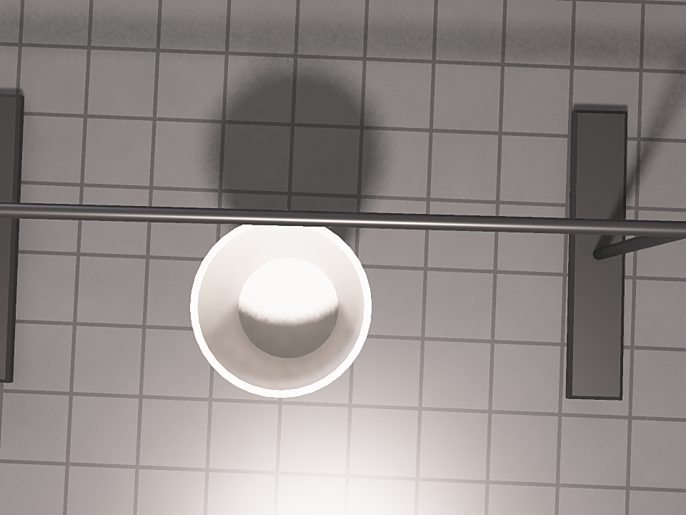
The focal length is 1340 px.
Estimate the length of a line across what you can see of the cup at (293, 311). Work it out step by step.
Real size ≈ 7.6 cm
Endpoints: (190, 309), (370, 314)
Size in the image = √((370 - 190)² + (314 - 309)²) = 180 px
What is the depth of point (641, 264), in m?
0.748
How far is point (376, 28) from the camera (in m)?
0.755
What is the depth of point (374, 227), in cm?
53.9
